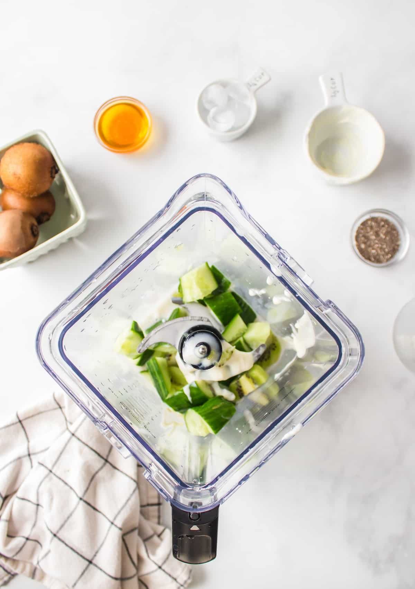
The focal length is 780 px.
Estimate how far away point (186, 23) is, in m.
0.742
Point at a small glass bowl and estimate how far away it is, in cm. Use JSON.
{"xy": [122, 102], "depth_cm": 73.4}
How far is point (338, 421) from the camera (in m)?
0.729
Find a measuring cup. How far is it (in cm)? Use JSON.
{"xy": [342, 136], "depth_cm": 73.2}
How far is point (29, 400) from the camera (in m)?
0.738
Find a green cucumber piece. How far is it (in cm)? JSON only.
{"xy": [209, 416], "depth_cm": 64.2}
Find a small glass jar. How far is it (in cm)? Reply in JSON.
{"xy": [398, 227], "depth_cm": 73.5}
